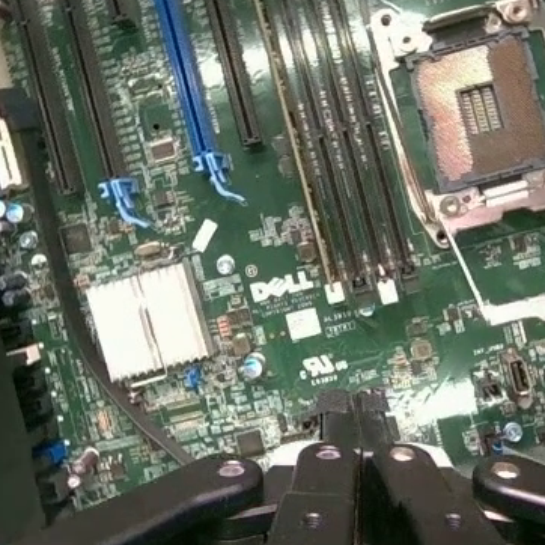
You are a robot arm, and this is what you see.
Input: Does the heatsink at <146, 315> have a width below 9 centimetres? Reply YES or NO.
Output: YES
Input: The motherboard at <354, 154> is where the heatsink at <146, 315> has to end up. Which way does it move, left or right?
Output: right
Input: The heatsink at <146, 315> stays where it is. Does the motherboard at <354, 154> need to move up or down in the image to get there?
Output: down
